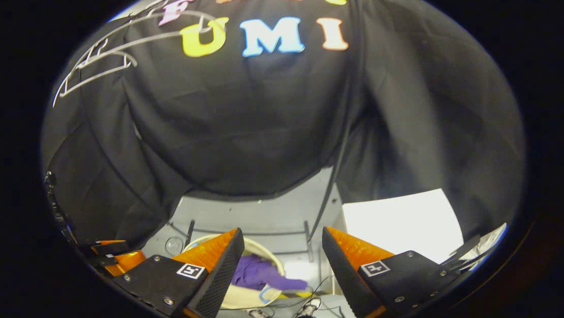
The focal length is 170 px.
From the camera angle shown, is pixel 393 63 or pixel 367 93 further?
pixel 367 93

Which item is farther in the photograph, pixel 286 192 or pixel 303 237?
pixel 286 192

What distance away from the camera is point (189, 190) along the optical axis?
4.087 feet

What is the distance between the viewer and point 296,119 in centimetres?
103.1

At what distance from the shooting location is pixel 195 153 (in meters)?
1.055

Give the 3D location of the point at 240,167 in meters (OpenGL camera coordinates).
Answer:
(-0.313, -0.074, -1.188)

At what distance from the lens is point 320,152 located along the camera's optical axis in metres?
1.238

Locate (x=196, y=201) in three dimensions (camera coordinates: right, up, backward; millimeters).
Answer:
(-700, -393, -1166)

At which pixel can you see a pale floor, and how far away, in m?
(260, 214), 1.078 m

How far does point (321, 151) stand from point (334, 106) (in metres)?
0.410

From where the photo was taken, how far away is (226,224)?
1007 millimetres

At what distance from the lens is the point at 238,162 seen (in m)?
1.159

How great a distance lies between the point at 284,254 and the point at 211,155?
89.8 cm

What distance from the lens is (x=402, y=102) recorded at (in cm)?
62.2

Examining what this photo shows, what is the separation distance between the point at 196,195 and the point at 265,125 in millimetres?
881

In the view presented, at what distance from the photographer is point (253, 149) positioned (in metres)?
1.122

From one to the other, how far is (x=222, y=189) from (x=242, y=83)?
92.1 centimetres
